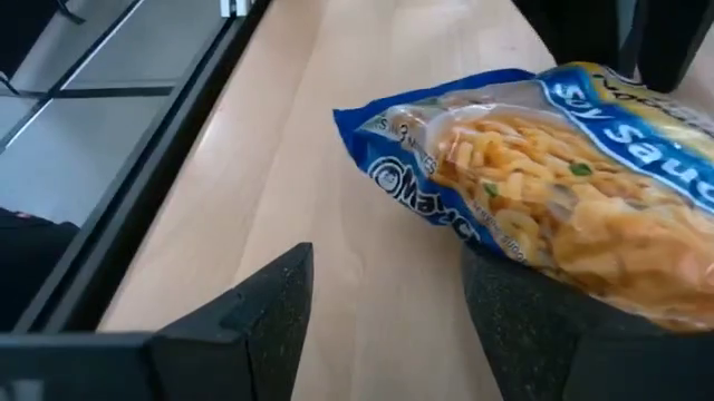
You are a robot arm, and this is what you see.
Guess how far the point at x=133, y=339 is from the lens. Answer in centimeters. 3.6 centimeters or so.
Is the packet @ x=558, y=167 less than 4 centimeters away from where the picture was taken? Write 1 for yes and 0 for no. 0
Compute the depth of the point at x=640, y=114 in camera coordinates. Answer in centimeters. About 9.2 centimeters.
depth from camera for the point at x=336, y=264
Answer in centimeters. The depth is 12.3 centimeters.
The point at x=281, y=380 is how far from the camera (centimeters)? Maybe 7.5 centimeters.
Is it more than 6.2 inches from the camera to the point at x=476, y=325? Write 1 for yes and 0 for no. 0
